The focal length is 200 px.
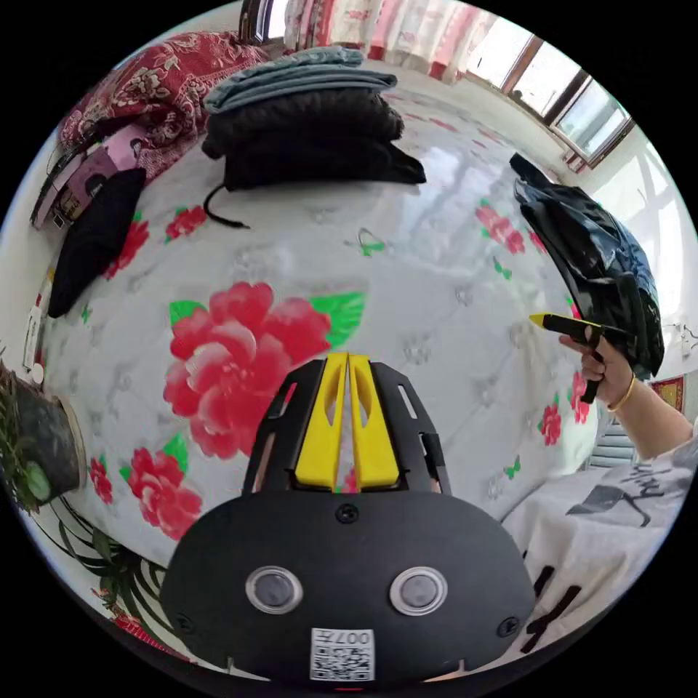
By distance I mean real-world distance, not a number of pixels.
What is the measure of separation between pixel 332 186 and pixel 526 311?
42.1 cm

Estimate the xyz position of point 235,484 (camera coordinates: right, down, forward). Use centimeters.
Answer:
(-13.2, 14.6, 18.2)

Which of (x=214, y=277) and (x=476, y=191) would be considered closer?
(x=214, y=277)

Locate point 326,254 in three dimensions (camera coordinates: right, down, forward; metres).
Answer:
(-0.032, -0.134, 0.252)

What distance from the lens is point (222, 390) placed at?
20.1 centimetres

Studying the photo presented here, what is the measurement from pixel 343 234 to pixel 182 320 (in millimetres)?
248

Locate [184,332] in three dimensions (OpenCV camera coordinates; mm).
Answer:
(-209, -29, 204)

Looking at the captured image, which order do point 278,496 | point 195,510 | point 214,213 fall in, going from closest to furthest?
point 278,496 → point 195,510 → point 214,213

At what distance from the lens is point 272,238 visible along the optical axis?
24.6cm

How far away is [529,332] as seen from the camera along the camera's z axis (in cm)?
28.4

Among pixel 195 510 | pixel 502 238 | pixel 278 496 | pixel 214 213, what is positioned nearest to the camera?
pixel 278 496

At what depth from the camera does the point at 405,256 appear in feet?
0.887

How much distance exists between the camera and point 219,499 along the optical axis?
0.569ft

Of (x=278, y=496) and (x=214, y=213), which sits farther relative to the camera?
(x=214, y=213)

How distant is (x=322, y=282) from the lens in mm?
242

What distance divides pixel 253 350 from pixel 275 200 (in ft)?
0.829

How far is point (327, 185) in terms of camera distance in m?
0.285

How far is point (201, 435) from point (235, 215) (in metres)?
0.320

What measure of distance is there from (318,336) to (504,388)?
10.86 inches

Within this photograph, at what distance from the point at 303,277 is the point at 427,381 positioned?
7.80 inches

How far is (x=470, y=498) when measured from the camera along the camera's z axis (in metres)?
0.212

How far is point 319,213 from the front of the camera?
0.267 m

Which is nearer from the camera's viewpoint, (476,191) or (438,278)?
(438,278)
